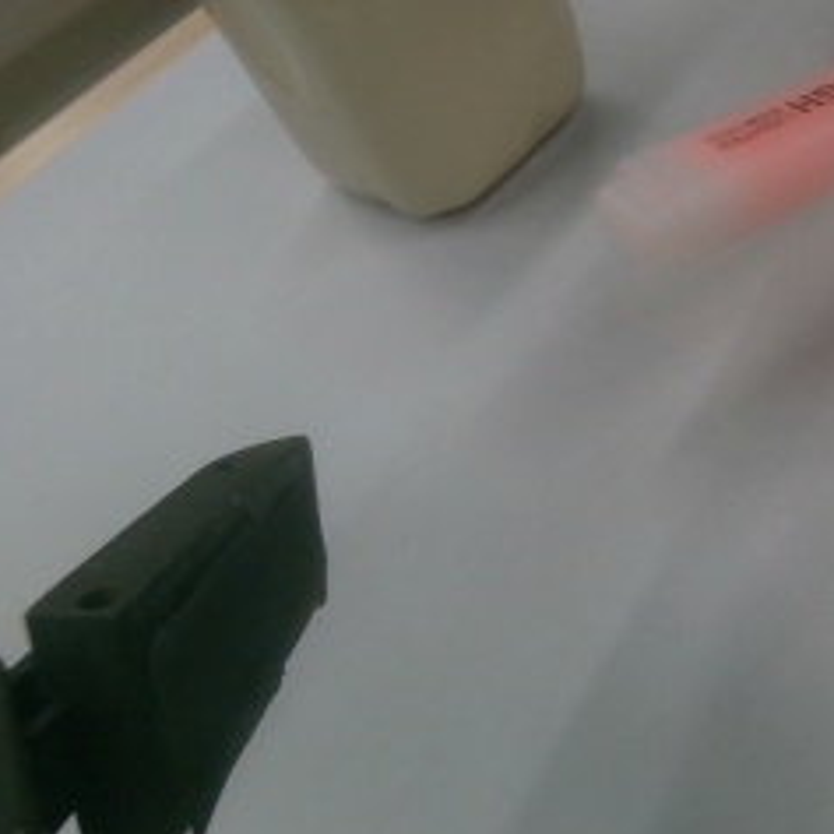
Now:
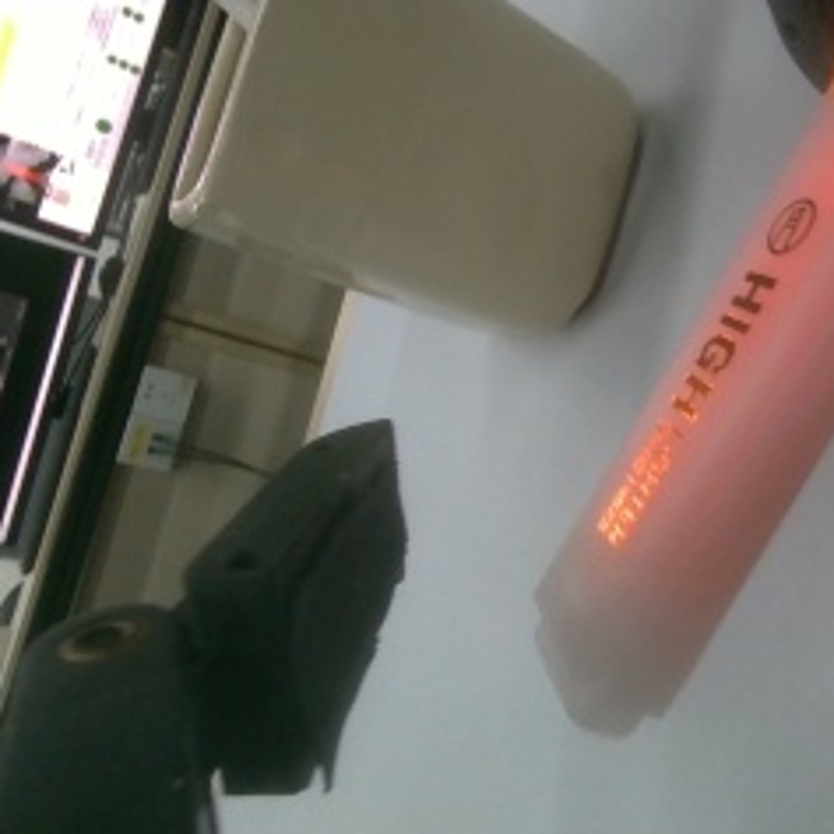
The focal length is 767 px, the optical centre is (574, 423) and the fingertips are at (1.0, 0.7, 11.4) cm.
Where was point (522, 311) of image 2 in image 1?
[413, 176]
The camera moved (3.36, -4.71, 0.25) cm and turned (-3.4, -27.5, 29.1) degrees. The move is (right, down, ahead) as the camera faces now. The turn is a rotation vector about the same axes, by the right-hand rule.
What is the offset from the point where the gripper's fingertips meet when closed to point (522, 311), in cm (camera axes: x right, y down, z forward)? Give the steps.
Match in image 1: (413, 176)
Lens distortion: small
Corrected for the turn = (413, 176) rotated by (3.4, 27.5, -29.1) degrees = (659, 149)
Parallax in y = 149 − 311 = -162 px
Pixels from centre = 149 − 423 = -274 px
Depth = (focal length × move down − pixels from centre × move ahead) / parallax = (767 × (-4.71) − (-274) × 0.25) / (-162) = (-3612.57 − (-68.5)) / (-162) = -3544.07 / (-162) = 21.9 cm
Right of the camera = (x − centre x) × depth / focal length = (522 − 574) × 21.9 / 767 = -1.5 cm
Down from the camera = (y − centre y) × depth / focal length = (311 − 423) × 21.9 / 767 = -3.2 cm
From the fingertips = (right, down, depth) − fingertips = (-1.5, -3.2, 21.9) − (1.0, 0.7, 11.4) = (-2.5, -3.9, 10.5) cm
Between the fingers? no
